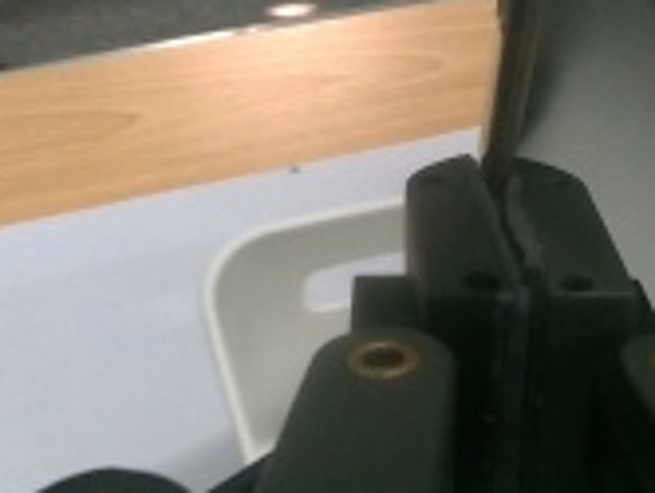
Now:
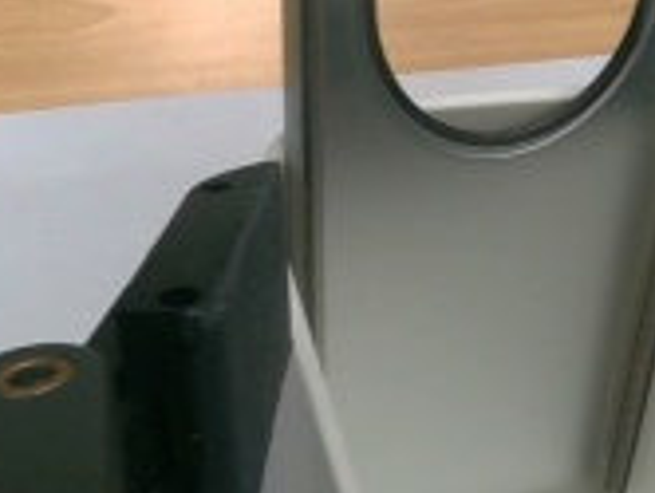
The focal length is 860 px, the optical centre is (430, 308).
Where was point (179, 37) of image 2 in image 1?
[189, 133]
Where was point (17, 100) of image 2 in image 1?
[67, 199]
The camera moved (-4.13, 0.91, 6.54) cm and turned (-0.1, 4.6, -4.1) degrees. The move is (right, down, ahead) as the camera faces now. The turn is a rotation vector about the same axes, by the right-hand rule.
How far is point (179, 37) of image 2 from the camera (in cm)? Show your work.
Match in image 1: (189, 133)
Lens distortion: small
With the camera's turn undone = (189, 133) rotated by (0.1, -4.6, 4.1) degrees = (126, 107)
Disparity in y = 107 - 37 = 70 px
Pixels from centre = 107 - 308 = -201 px
Depth = (focal length * move down - pixels from centre * move ahead) / disparity = (860 * 0.91 - (-201) * 6.54) / 70 = (782.6 - (-1314.54)) / 70 = 2097.14 / 70 = 30.0 cm
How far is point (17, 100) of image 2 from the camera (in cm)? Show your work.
Match in image 1: (67, 199)
Lens distortion: small
With the camera's turn undone = (67, 199) rotated by (0.1, -4.6, 4.1) degrees = (-8, 164)
Disparity in y = 164 - 100 = 64 px
Pixels from centre = 164 - 308 = -144 px
Depth = (focal length * move down - pixels from centre * move ahead) / disparity = (860 * 0.91 - (-144) * 6.54) / 64 = (782.6 - (-941.76)) / 64 = 1724.36 / 64 = 26.9 cm
